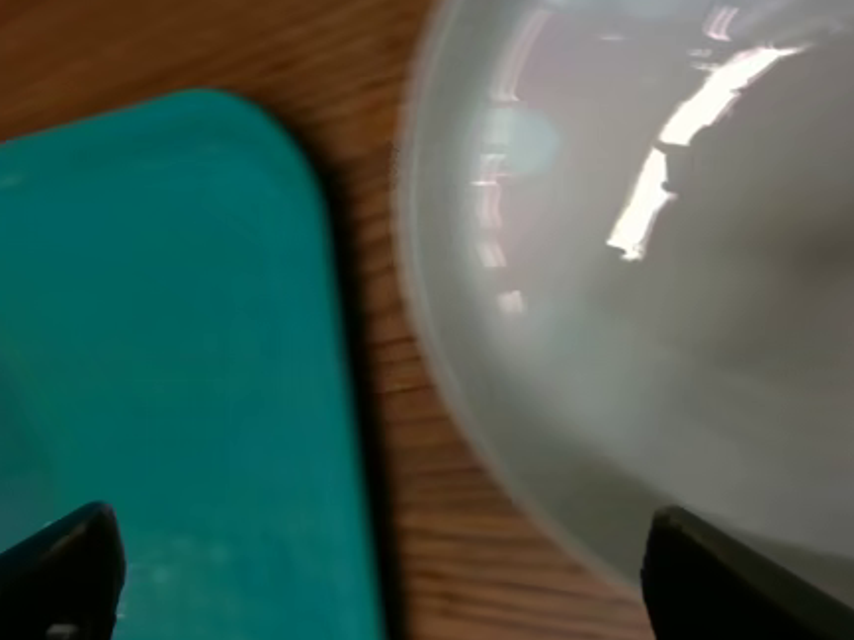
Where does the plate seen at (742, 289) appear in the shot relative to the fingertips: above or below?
above
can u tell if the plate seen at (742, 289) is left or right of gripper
right
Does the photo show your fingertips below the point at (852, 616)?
no
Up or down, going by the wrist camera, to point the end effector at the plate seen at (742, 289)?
up
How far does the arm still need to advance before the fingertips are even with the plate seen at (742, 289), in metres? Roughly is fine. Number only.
0.06
